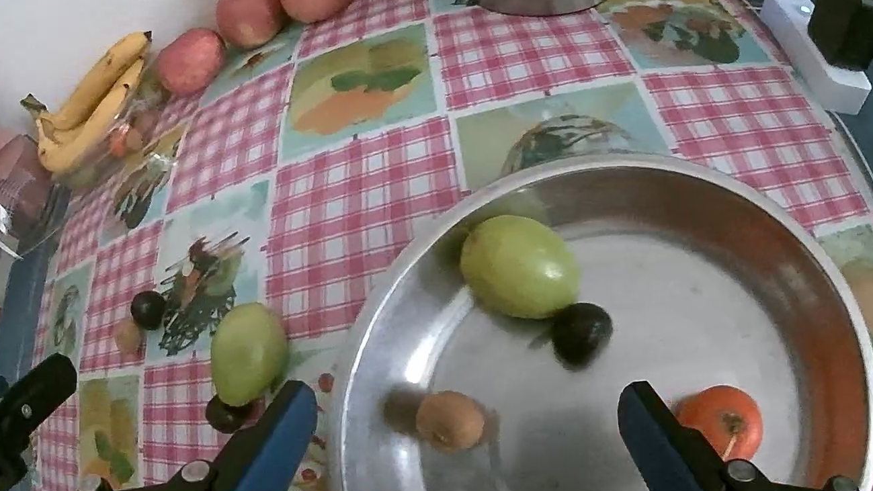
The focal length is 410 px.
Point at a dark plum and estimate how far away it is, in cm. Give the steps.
Pixel: (580, 333)
Endpoints: (552, 349), (611, 319)
Apparent span = sqrt((611 - 552)^2 + (349 - 319)^2) = 66 px
True span: about 2.7 cm
Distance = focal length * true span / apparent span = 410 * 2.7 / 66 = 16.8 cm
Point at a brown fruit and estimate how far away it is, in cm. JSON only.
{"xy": [450, 420], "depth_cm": 15.5}
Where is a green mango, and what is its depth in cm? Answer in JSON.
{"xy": [519, 266], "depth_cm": 15.6}
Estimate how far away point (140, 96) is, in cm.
31.6
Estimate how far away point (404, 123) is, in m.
0.25
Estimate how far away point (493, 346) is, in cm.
18.4
